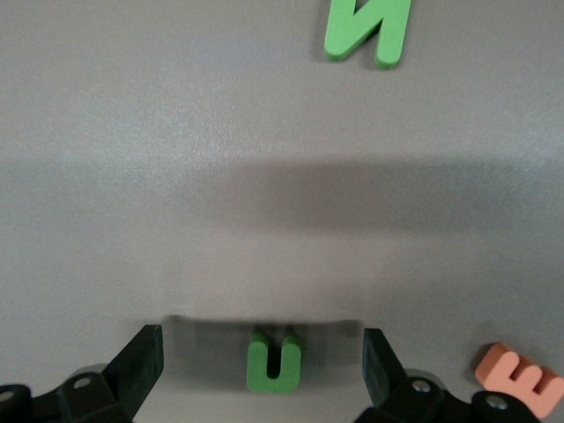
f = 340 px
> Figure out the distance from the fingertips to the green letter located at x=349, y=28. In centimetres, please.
14.2
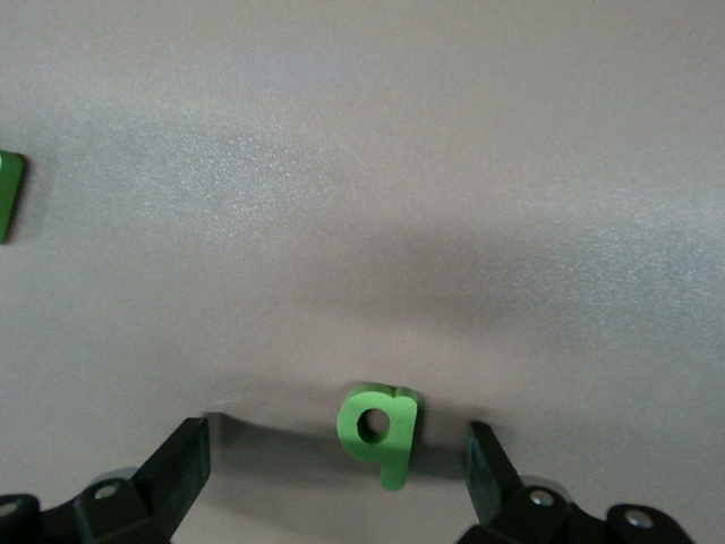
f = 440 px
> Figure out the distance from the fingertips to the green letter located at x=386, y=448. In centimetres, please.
3.2
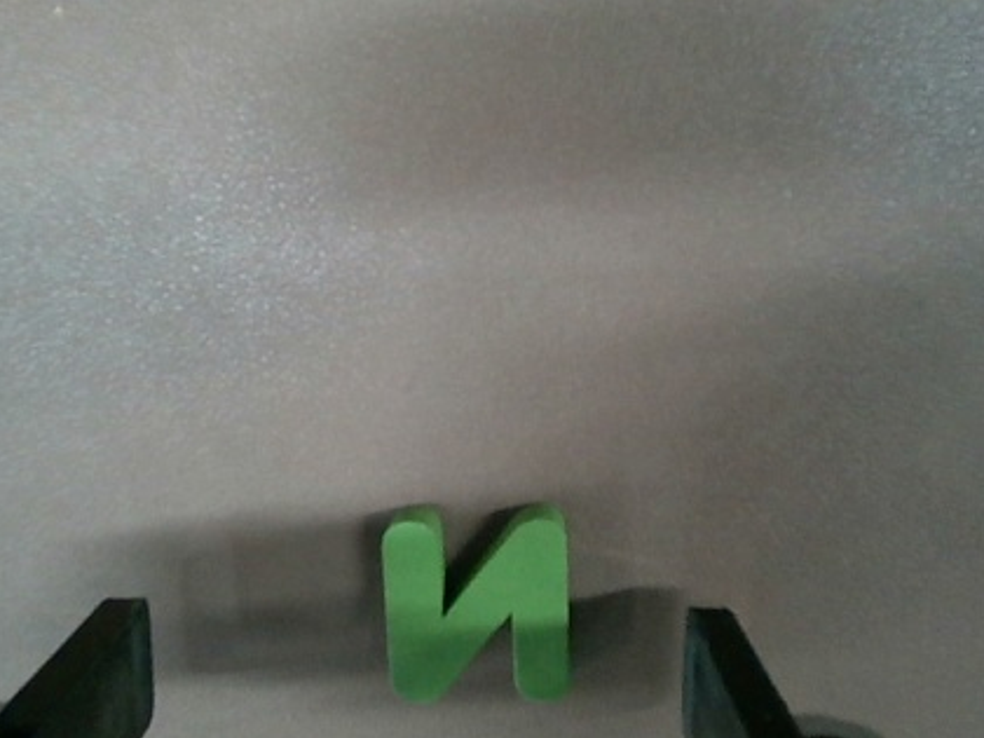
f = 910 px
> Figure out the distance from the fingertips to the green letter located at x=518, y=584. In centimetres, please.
3.1
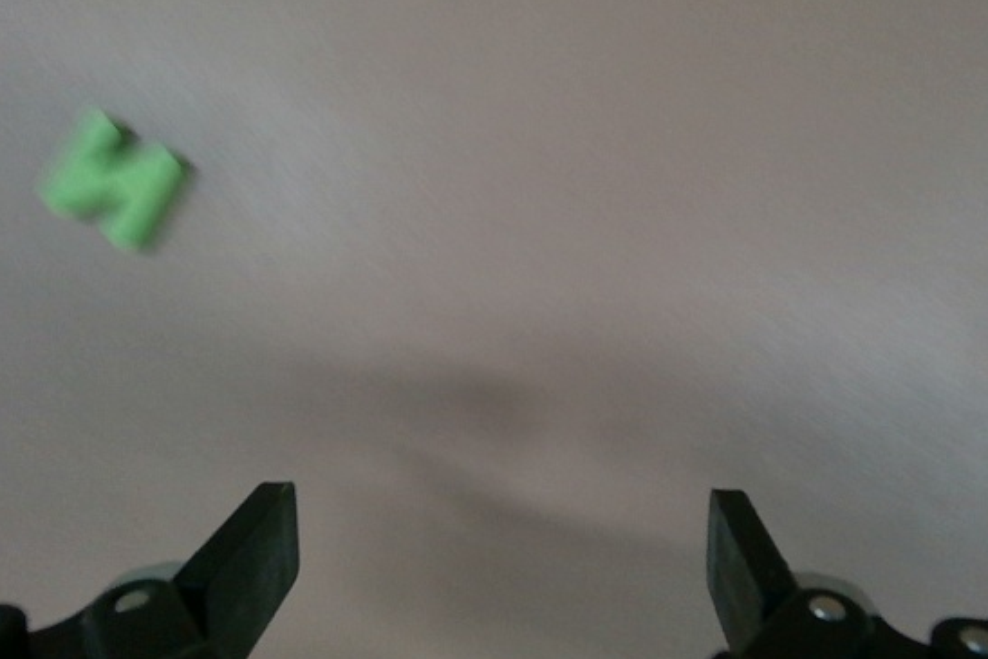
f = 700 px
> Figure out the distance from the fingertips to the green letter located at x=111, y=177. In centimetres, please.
15.0
